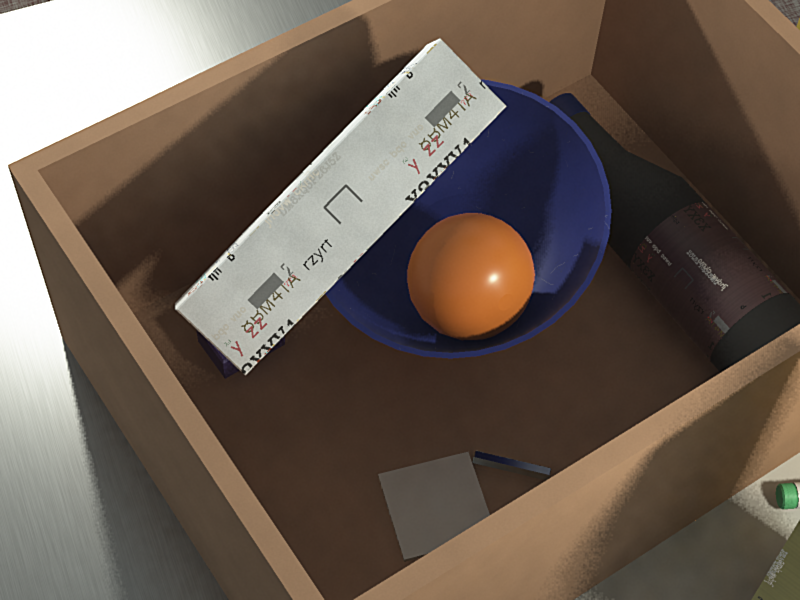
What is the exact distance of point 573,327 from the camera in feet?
3.071

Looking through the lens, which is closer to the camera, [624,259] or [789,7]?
[624,259]

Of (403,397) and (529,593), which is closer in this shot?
(529,593)

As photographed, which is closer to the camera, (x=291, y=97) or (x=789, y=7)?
(x=291, y=97)

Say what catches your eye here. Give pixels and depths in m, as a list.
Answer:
- box (339, 206): 0.782 m

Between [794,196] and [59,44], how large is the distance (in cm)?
49.3

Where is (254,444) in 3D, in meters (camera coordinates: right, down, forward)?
(-0.083, 0.083, 0.889)

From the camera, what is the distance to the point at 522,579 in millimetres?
756

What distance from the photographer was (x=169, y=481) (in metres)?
0.823

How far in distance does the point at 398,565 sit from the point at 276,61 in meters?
0.281

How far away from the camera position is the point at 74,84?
1028 mm

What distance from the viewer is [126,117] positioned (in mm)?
800

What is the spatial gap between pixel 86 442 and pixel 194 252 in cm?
12.8

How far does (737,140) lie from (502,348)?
0.233 meters

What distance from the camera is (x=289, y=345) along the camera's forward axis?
3.032ft

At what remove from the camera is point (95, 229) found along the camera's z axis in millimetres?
848

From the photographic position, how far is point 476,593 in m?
0.727

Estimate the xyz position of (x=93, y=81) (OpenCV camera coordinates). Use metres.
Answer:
(-0.203, -0.145, 1.030)
